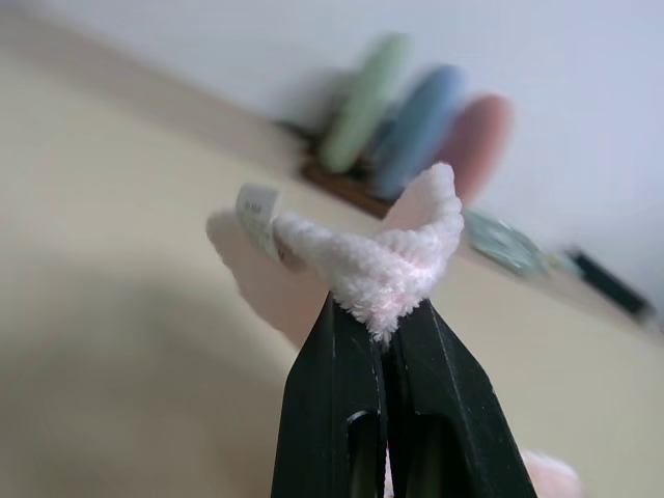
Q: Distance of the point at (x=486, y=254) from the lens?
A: Roughly 63 centimeters.
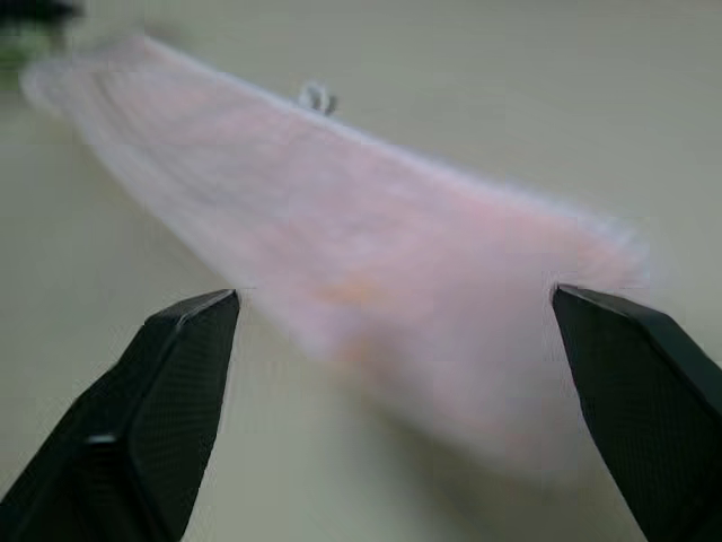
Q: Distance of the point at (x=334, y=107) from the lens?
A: Roughly 28 centimeters.
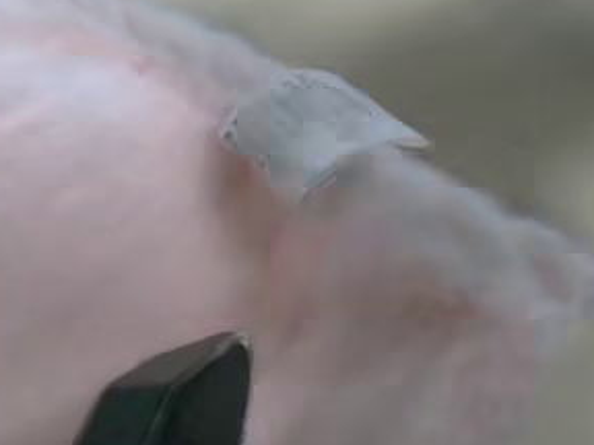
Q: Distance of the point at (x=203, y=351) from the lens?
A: Roughly 10 centimeters.
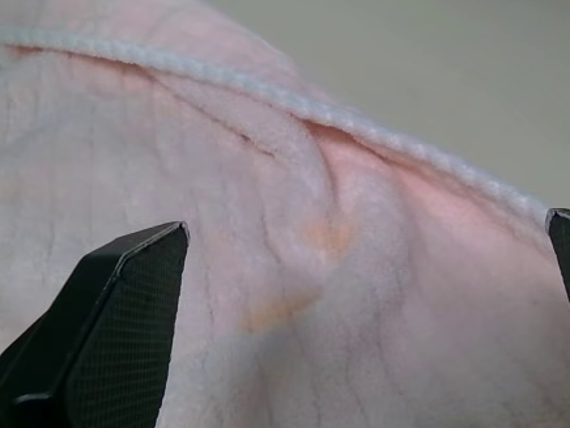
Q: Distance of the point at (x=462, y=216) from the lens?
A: Roughly 17 centimeters.
